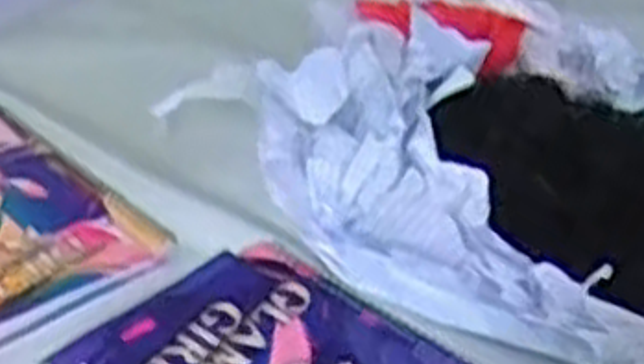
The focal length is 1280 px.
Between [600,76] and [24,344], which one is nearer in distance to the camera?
[24,344]

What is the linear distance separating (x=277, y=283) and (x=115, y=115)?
0.982 feet

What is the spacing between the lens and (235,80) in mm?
834

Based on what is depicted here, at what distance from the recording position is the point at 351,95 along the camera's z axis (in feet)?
2.599

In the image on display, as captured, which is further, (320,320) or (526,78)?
(526,78)

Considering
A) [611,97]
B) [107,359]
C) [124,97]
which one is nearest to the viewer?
[107,359]

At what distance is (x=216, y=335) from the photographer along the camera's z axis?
0.707 m

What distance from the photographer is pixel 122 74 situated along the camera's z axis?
1019 millimetres

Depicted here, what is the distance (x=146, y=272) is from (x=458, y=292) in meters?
0.181

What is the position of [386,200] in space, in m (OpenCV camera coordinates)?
(0.036, 0.010, 0.713)

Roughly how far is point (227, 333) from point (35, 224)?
0.146 metres

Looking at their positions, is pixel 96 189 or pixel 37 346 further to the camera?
pixel 96 189

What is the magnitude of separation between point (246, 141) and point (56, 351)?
23.5 cm

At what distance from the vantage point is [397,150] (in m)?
0.730

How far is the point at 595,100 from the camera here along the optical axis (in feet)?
2.768

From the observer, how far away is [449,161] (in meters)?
0.706

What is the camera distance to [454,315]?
72.1 cm

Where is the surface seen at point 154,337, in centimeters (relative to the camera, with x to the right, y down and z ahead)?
(-9.1, 8.4, 69.9)

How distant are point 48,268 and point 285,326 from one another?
0.462 ft

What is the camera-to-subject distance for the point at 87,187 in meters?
0.820

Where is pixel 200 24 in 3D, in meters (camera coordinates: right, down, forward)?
(-0.099, -0.127, 1.041)

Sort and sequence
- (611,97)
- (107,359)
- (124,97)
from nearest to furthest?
(107,359)
(611,97)
(124,97)
